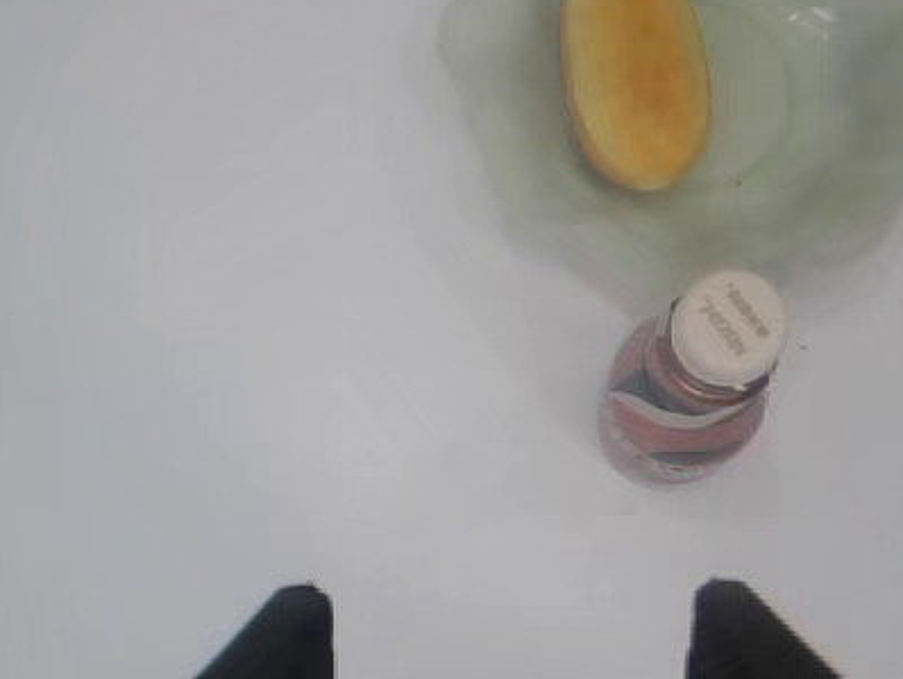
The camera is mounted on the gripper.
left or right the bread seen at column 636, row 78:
right
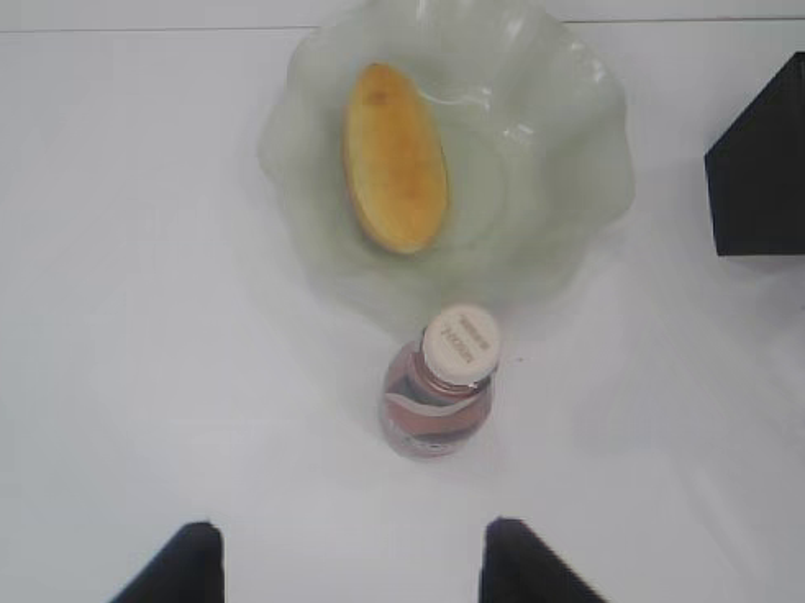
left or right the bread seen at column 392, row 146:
right
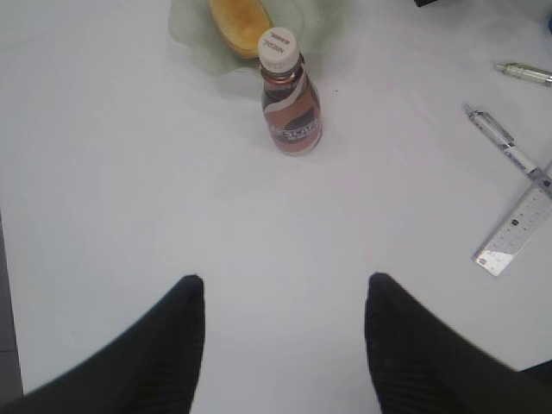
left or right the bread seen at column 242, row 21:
left
